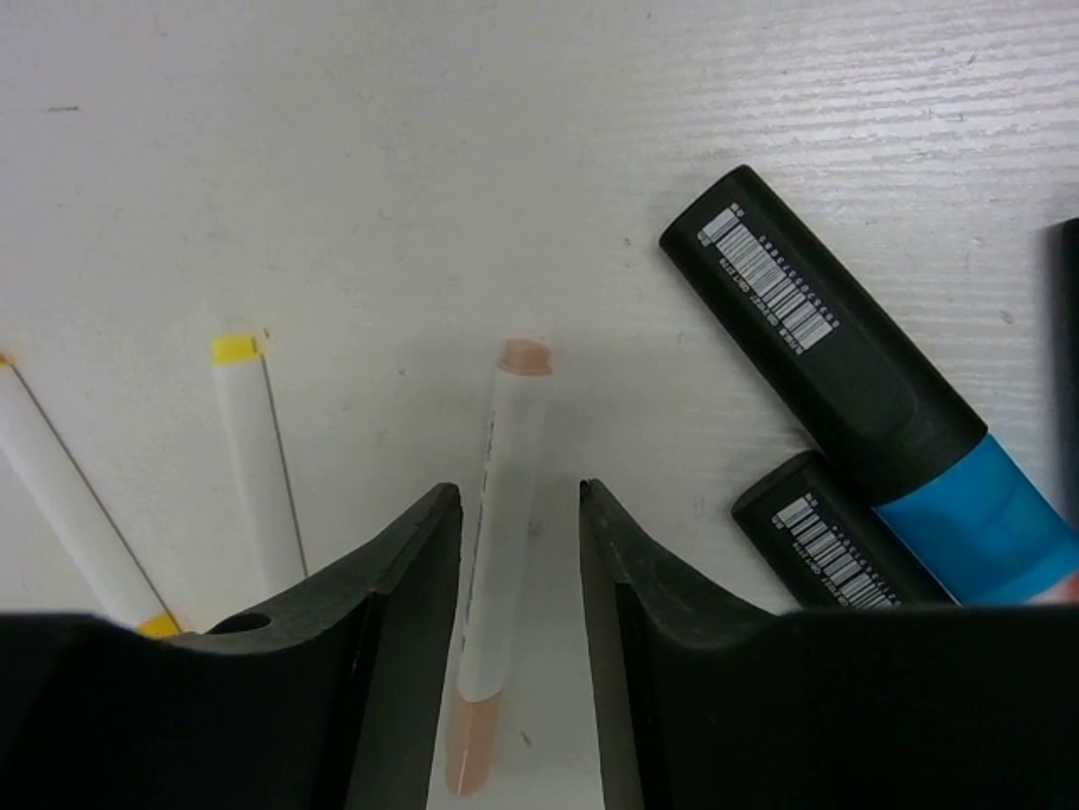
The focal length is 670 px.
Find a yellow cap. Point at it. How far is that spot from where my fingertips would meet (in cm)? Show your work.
Where the fingertips would meet: pixel (519, 496), depth ~ 14.9 cm
Yellow cap: pixel (230, 346), depth ~ 17.1 cm
Ahead = object depth - fingertip depth = 17.1 - 14.9 = 2.2 cm
Right of the fingertips ~ -7.6 cm
Down from the fingertips ~ -3.6 cm
Total distance = sqrt(ahead**2 + right**2 + down**2) = sqrt(2.2**2 + (-7.6)**2 + (-3.6)**2) = 8.7 cm
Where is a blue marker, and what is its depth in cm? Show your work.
Pixel: (889, 422)
Opposite edges: (823, 449), (925, 358)
Size in pixels = sqrt((925 - 823)**2 + (449 - 358)**2) = 137 px
True size ~ 2.6 cm
Distance = focal length * true size / size in pixels = 670 * 2.6 / 137 = 12.7 cm
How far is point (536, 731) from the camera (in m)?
0.178
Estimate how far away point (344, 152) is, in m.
0.161
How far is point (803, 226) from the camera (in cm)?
13.4
